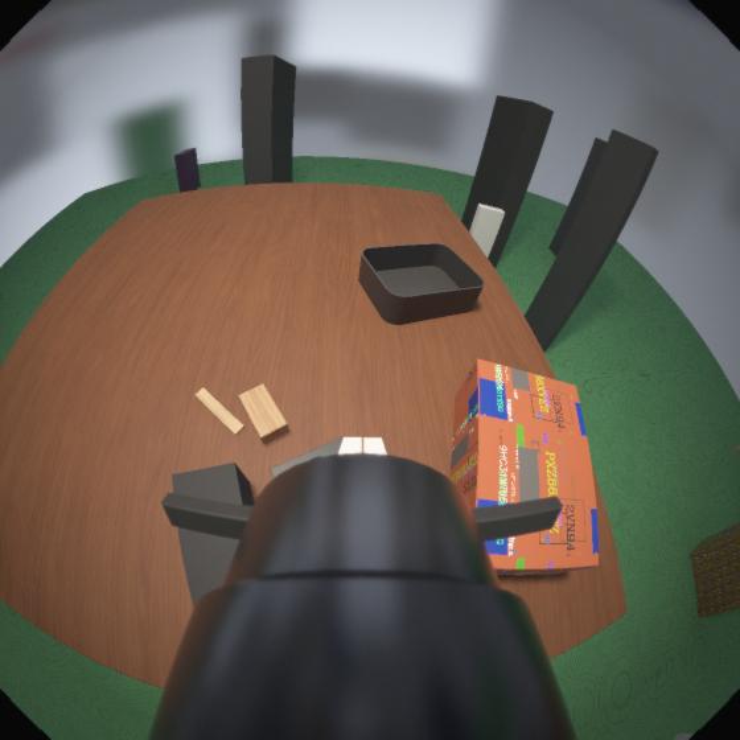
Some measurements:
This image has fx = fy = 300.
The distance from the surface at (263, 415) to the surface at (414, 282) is 0.312 m.
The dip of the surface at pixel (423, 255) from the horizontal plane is 90°.
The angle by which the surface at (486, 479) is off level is 0°.
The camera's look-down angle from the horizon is 51°.
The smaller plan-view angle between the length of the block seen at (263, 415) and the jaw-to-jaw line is 53°.
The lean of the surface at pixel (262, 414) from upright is 90°.
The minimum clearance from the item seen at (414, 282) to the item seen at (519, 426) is 0.123 m.
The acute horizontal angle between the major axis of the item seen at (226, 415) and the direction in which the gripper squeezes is 35°.
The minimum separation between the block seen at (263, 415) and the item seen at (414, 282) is 0.182 m.
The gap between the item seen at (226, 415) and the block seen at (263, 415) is 0.008 m.
